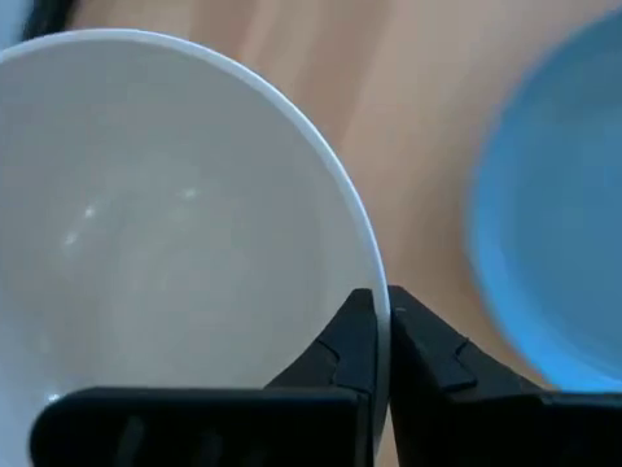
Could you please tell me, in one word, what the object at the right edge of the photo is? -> Bowl
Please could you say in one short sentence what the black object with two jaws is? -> It is the gripper.
Estimate depth: the point at column 128, row 239. I need it in cm. -> About 15 centimetres.
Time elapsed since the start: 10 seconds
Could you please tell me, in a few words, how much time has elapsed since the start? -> 10 seconds
Checking: how far is the point at column 233, row 359 from my camera right now (cm)? -> About 15 centimetres.
Is the camera more than 20 centimetres away from the white bowl at column 141, row 206? (Y/N) -> N.
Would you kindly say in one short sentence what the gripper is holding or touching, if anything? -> The gripper is holding the rim of a white bowl.
